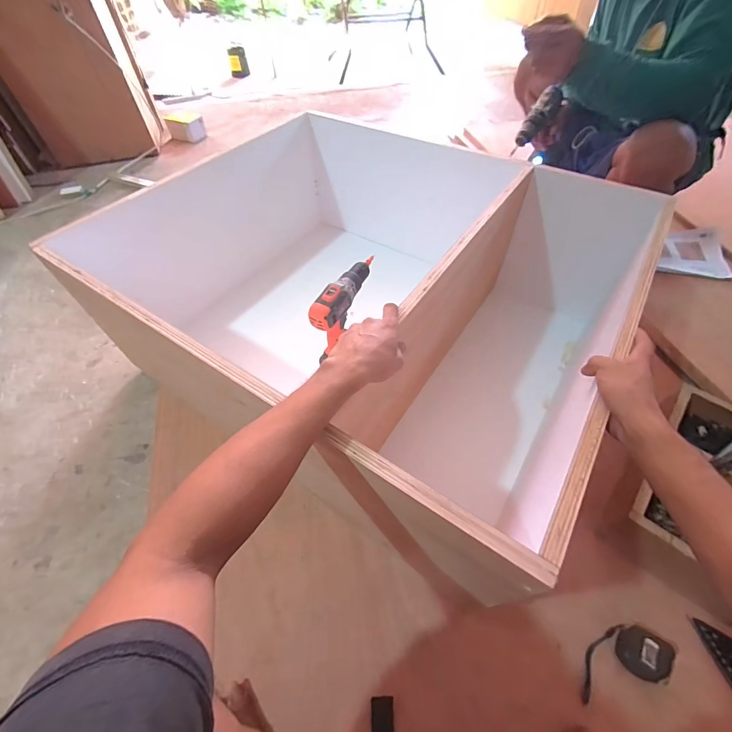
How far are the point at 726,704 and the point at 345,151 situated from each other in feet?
4.59

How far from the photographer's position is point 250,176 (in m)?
1.03

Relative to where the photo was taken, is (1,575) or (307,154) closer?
(1,575)

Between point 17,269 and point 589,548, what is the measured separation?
1.75 metres

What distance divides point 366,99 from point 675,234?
1.75 meters

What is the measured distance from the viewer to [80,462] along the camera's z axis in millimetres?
780

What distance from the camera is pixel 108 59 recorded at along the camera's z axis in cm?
139.7

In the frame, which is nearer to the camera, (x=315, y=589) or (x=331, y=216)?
(x=315, y=589)

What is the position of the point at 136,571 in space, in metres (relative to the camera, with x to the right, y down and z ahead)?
(-0.155, 0.138, 0.243)

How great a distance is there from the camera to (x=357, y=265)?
2.543ft

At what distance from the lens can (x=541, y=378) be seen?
34.40 inches

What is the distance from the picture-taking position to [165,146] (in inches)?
66.88

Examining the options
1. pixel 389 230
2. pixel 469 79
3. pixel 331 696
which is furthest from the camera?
pixel 469 79

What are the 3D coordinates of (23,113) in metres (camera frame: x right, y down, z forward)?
(-1.412, -1.043, 1.478)

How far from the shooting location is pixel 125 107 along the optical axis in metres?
1.51

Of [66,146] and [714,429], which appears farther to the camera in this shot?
[66,146]

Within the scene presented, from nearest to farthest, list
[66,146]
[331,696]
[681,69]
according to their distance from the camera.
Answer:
[331,696] < [681,69] < [66,146]

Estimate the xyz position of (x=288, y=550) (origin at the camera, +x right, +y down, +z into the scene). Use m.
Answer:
(-0.141, 0.336, 0.653)

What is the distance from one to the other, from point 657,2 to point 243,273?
3.852ft

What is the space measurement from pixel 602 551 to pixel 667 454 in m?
0.40

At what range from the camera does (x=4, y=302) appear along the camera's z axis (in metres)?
1.11

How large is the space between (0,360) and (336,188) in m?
1.07

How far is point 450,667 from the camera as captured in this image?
0.56 meters
